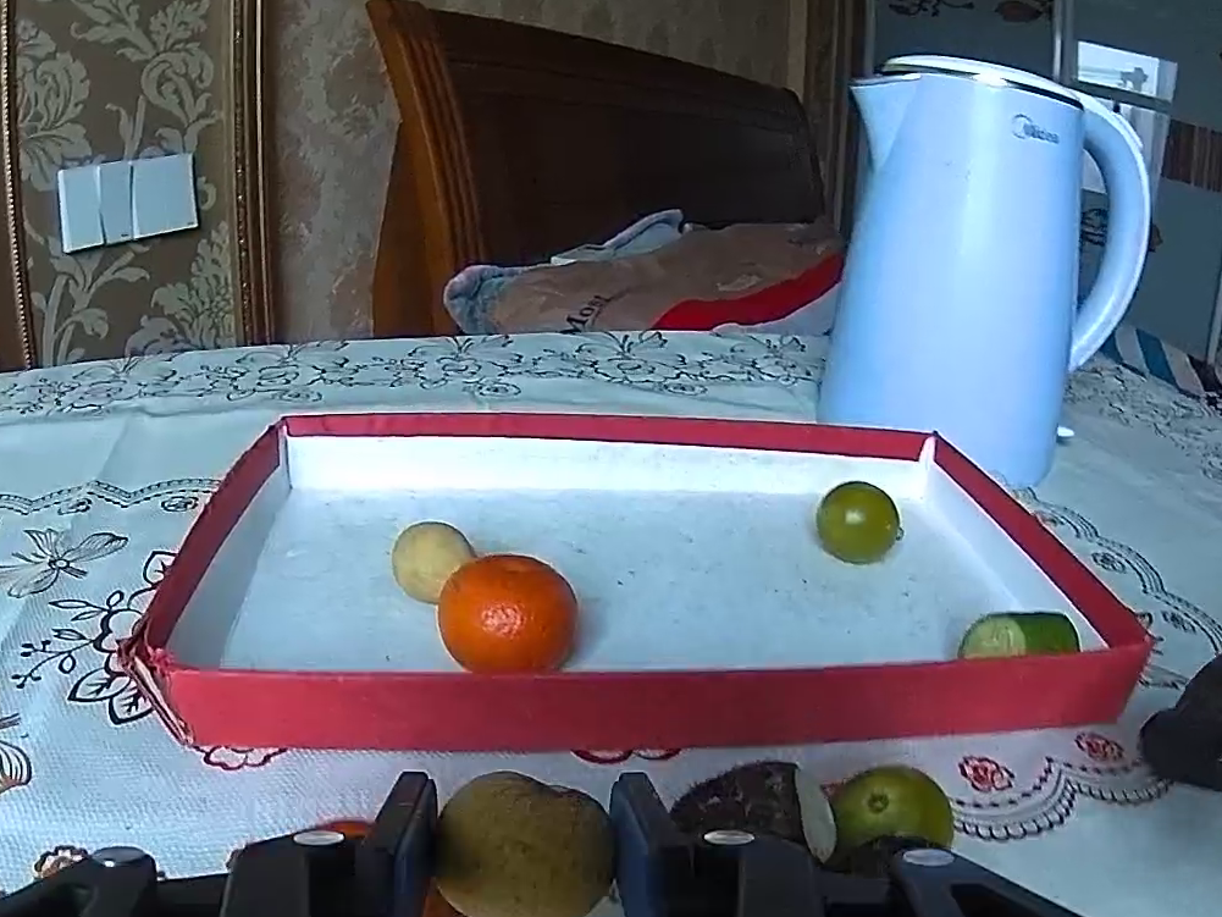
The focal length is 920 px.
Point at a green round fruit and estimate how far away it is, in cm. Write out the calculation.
Position in the image: (858, 524)
Edge pixels: (859, 481), (859, 564)
Apparent size = 564 - 481 = 83 px
Physical size ≈ 3.4 cm
Depth = focal length * physical size / apparent size = 920 * 3.4 / 83 = 37.7 cm
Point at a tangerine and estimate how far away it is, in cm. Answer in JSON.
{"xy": [508, 612], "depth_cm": 27.7}
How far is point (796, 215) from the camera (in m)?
2.42
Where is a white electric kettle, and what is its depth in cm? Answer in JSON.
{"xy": [969, 263], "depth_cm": 42.8}
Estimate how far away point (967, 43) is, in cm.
289.1
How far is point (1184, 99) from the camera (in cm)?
243.9
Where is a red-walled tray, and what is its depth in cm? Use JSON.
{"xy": [654, 705], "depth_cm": 25.0}
